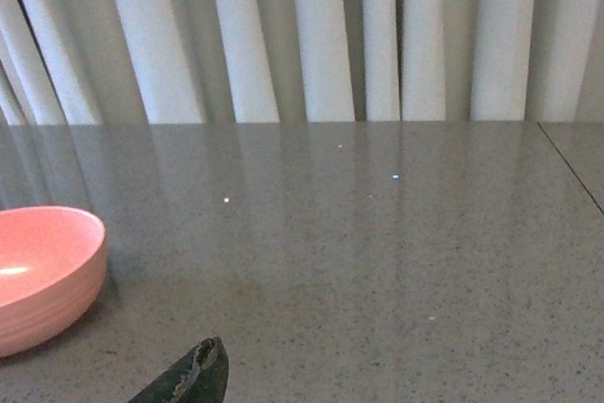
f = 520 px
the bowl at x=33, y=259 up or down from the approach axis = down
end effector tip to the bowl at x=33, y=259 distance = 38.9 centimeters
